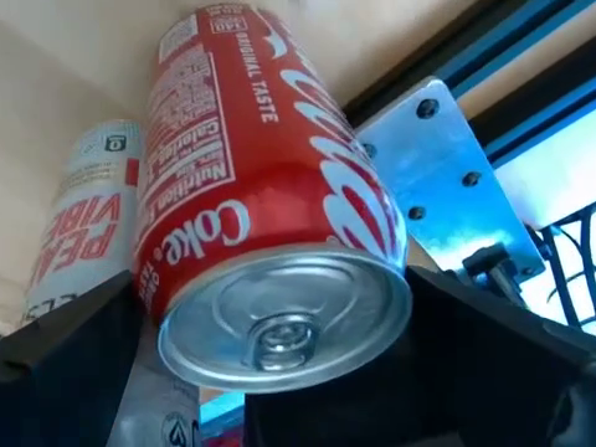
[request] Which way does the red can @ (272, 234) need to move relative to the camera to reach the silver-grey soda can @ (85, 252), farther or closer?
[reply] farther
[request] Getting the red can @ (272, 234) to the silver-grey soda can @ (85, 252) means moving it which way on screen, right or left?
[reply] left
